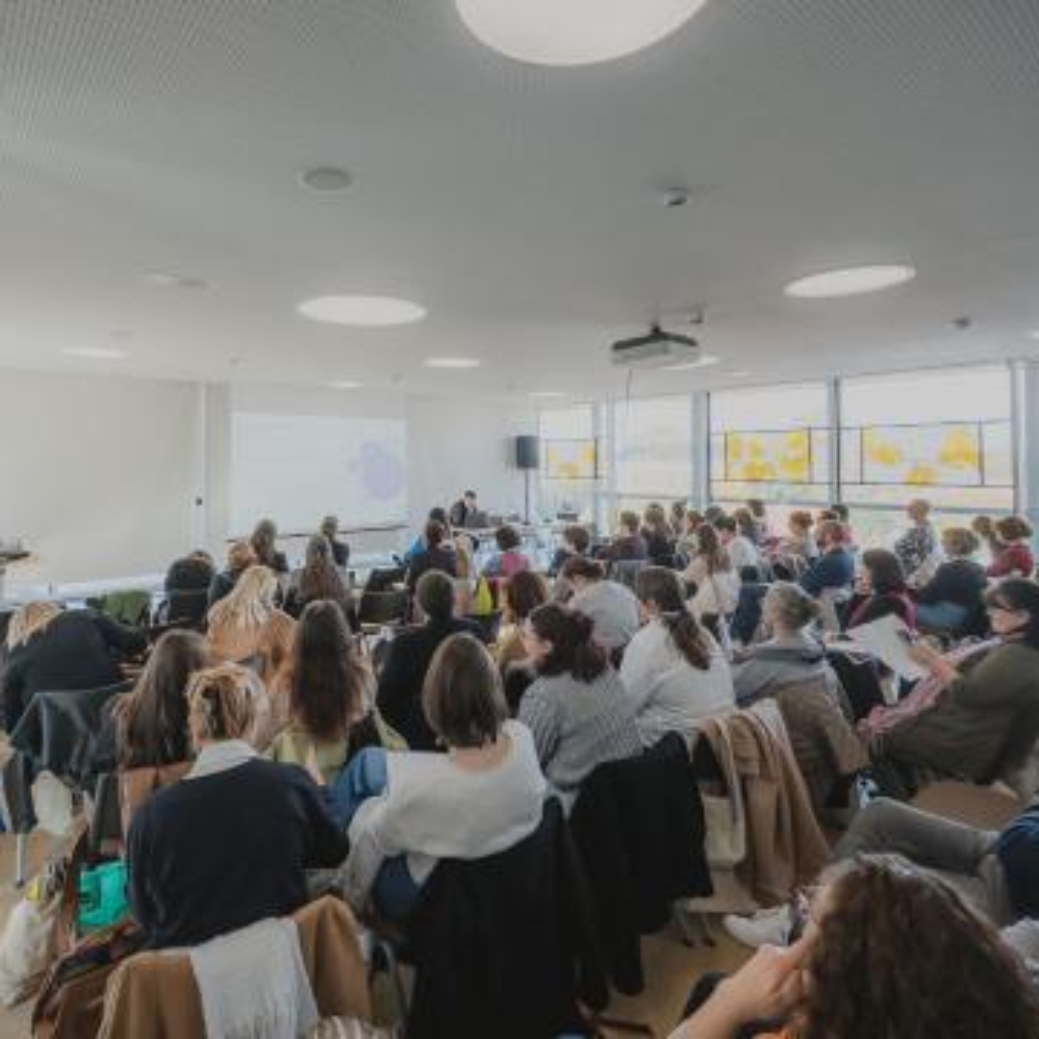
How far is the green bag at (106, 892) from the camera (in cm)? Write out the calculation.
Opposite edges: (103, 861), (103, 929)
True size ≈ 18.1 cm
Size in the image = 929 − 861 = 68 px
Focal length ≈ 710 px
Distance from the camera = focal length × true size ÷ size in the image = 710 × 18.1 ÷ 68 = 189.0 cm
